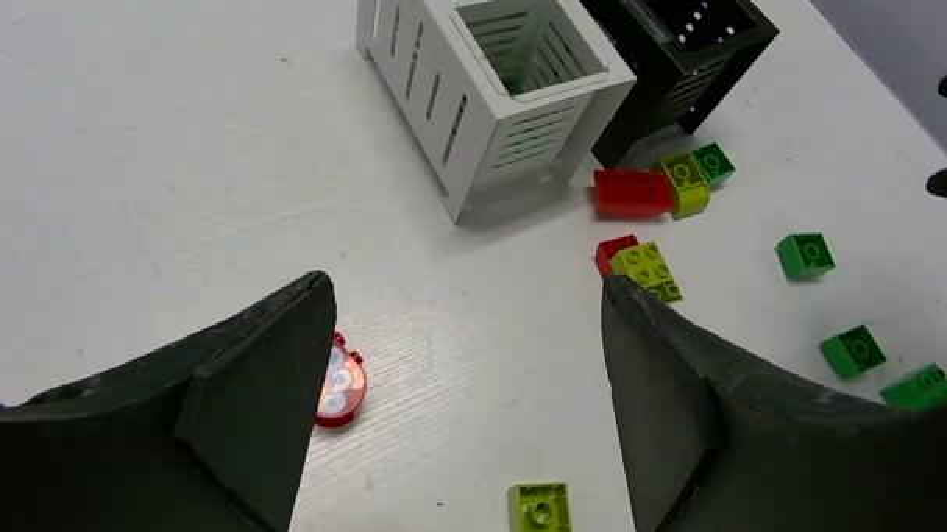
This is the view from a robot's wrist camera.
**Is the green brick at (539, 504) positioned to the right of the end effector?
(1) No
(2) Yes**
2

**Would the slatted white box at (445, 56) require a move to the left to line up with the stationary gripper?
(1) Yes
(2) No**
2

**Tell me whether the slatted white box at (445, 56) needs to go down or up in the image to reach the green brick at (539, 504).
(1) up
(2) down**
2

